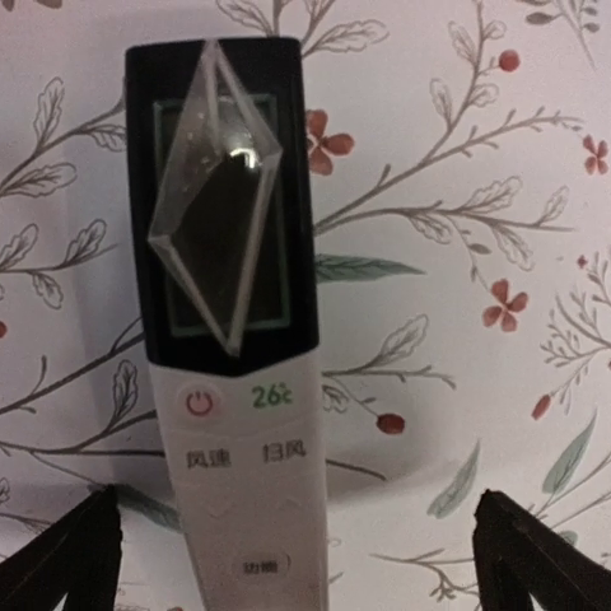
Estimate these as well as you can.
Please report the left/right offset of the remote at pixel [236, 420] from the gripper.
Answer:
Just about 0.4 inches to the left.
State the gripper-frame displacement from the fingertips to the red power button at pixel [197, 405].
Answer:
Move 0.6 inches to the left, 1.7 inches up and 0.3 inches back.
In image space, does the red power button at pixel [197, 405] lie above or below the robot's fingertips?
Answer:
The red power button at pixel [197, 405] appears above the robot's fingertips in the frame.
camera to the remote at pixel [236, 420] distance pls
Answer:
About 2.7 inches.
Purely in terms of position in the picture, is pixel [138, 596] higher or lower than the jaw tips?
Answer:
In the picture, pixel [138, 596] appears lower than the jaw tips.
